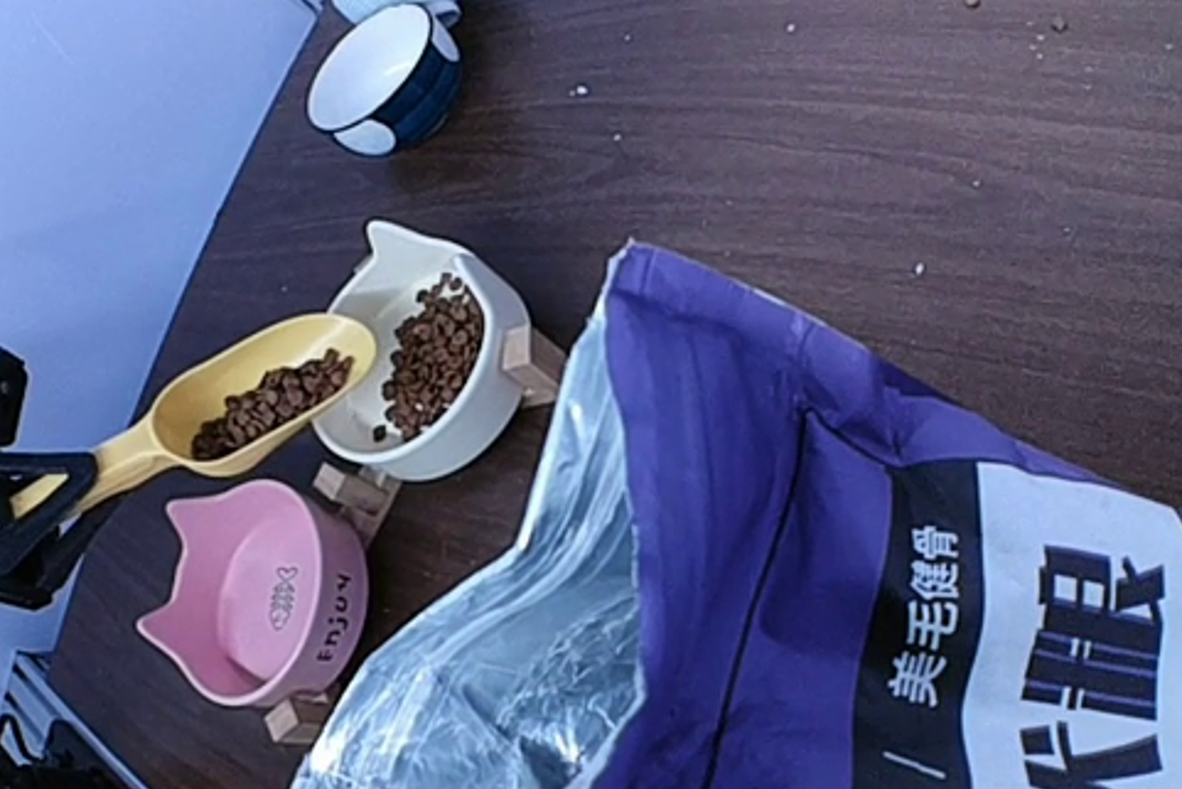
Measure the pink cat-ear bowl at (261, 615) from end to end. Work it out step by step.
Actual size: about 12.6 cm
Endpoints: (229, 703), (285, 486)
Apparent size = sqrt((285 - 229)^2 + (703 - 486)^2) = 224 px
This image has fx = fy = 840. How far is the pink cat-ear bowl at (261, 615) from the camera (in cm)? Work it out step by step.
Distance = focal length * actual size / apparent size = 840 * 12.6 / 224 = 47.2 cm
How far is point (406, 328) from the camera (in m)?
0.462
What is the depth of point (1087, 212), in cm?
29.2
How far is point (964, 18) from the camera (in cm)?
35.1
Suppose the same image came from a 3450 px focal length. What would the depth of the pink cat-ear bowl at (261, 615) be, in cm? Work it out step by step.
Distance = focal length * actual size / apparent size = 3450 * 12.6 / 224 = 194.1 cm
